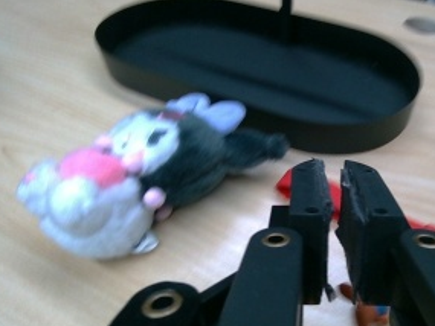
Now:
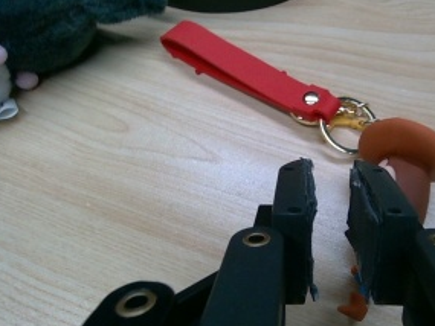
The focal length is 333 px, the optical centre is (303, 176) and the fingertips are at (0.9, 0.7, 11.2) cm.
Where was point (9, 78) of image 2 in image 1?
[154, 213]
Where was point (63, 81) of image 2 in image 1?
[191, 212]
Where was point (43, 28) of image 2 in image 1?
[197, 178]
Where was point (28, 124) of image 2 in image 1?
[161, 255]
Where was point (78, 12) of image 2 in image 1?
[223, 164]
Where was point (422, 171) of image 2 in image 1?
out of view
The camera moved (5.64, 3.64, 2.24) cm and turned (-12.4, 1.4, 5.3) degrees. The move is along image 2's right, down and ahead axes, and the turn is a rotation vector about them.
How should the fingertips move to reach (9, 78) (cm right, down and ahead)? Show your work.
In image 1: (154, 213)
Lens distortion: small
Without the rotation = (154, 213) rotated by (12.4, -1.4, -5.3) degrees = (146, 155)
Parallax in x = 146 - 9 = 137 px
Pixels from centre = 146 - 303 = -157 px
Depth = (focal length × move right - pixels from centre × move ahead) / parallax = (333 × 5.64 - (-157) × 2.24) / 137 = (1878.12 - (-351.68)) / 137 = 2229.8 / 137 = 16.3 cm
Right of the camera = (x - centre x) × depth / focal length = (9 - 303) × 16.3 / 333 = -14.4 cm
Down from the camera = (y - centre y) × depth / focal length = (78 - 176) × 16.3 / 333 = -4.8 cm
Offset = (right, down, depth) - fingertips = (-14.4, -4.8, 16.3) - (0.9, 0.7, 11.2) = (-15.3, -5.5, 5.1) cm
Between the fingers? no
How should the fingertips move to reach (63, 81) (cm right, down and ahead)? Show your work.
In image 1: (191, 212)
Lens distortion: small
Without the rotation = (191, 212) rotated by (12.4, -1.4, -5.3) degrees = (183, 150)
Parallax in x = 183 - 63 = 120 px
Pixels from centre = 183 - 303 = -120 px
Depth = (focal length × move right - pixels from centre × move ahead) / parallax = (333 × 5.64 - (-120) × 2.24) / 120 = (1878.12 - (-268.8)) / 120 = 2146.92 / 120 = 17.9 cm
Right of the camera = (x - centre x) × depth / focal length = (63 - 303) × 17.9 / 333 = -12.9 cm
Down from the camera = (y - centre y) × depth / focal length = (81 - 176) × 17.9 / 333 = -5.1 cm
Offset = (right, down, depth) - fingertips = (-12.9, -5.1, 17.9) - (0.9, 0.7, 11.2) = (-13.8, -5.8, 6.7) cm
Between the fingers? no
